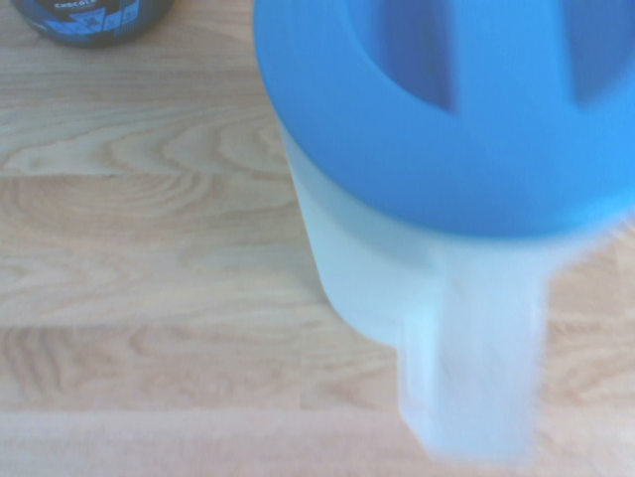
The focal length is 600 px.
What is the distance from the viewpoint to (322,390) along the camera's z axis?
350 millimetres

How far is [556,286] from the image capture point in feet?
1.206

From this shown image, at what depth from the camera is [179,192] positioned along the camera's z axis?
388mm

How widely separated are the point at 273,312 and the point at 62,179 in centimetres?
16.4

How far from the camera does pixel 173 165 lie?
15.50 inches

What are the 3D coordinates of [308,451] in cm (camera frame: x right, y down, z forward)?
(-0.6, 12.3, 34.1)

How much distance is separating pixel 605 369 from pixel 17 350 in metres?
0.346

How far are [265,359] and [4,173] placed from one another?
21.1 centimetres

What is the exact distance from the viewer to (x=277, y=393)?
0.350 meters

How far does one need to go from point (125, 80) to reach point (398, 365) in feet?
0.856

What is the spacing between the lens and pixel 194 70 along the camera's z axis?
415 mm

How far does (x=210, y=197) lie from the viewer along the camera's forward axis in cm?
38.7

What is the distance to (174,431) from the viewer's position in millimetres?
345

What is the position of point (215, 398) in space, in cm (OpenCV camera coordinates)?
(-5.9, 9.6, 35.0)

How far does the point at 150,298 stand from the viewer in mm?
367

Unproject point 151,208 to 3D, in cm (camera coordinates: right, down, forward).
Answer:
(-10.7, -1.6, 38.5)

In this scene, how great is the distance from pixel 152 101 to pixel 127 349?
0.541ft

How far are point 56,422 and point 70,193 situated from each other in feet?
0.461
